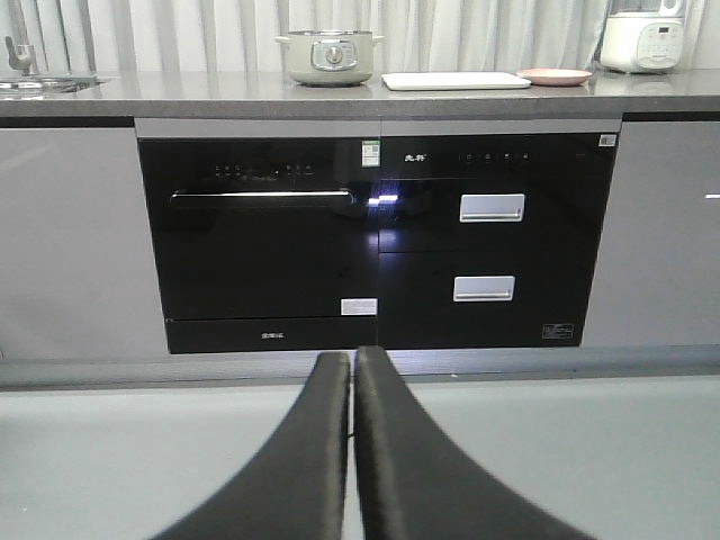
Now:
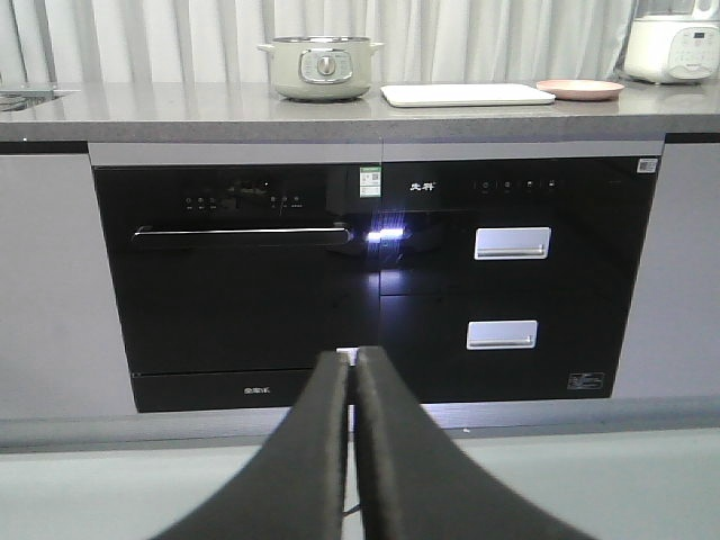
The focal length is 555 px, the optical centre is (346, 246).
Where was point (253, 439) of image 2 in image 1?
[269, 381]
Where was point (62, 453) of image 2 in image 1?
[104, 390]
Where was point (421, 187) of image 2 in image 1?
[414, 158]
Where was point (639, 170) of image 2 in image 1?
[600, 144]
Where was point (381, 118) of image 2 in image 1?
[381, 99]
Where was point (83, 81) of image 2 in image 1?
[119, 70]
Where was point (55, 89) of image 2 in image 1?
[97, 76]
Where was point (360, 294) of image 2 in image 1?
[361, 251]
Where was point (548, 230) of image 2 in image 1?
[523, 196]
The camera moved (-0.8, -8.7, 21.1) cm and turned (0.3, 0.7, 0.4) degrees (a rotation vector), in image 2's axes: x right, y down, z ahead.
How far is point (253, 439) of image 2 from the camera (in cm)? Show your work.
Same point in image 1: (269, 381)
Lens distortion: small
Corrected for the turn = (269, 381) rotated by (-0.3, -0.7, -0.4) degrees = (263, 385)
Disparity in y = 385 - 439 = -54 px
Pixels from centre = 385 - 246 = 139 px
Depth = (focal length · move down - pixels from centre · move ahead) / disparity = (555 · (-8.7) - 139 · 21.1) / (-54) = (-4828.5 - 2932.9) / (-54) = -7761.4 / (-54) = 143.7 cm
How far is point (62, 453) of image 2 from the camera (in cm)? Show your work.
Same point in image 1: (104, 390)
Lens distortion: small
Corrected for the turn = (104, 390) rotated by (-0.3, -0.7, -0.4) degrees = (97, 396)
Disparity in y = 396 - 453 = -57 px
Pixels from centre = 396 - 246 = 150 px
Depth = (focal length · move down - pixels from centre · move ahead) / disparity = (555 · (-8.7) - 150 · 21.1) / (-57) = (-4828.5 - 3165) / (-57) = -7993.5 / (-57) = 140.2 cm
